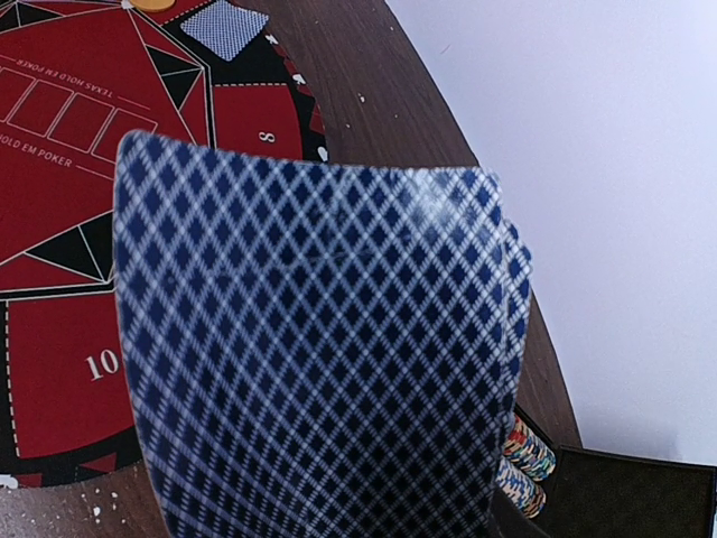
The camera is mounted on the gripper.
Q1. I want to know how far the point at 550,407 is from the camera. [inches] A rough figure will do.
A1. approx. 17 in

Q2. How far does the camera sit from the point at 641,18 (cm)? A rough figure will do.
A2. approx. 30 cm

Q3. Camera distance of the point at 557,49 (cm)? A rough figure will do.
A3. approx. 39 cm

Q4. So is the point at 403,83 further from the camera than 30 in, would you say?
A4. no

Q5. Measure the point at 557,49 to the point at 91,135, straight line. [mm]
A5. approx. 504 mm

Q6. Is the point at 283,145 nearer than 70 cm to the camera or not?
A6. yes

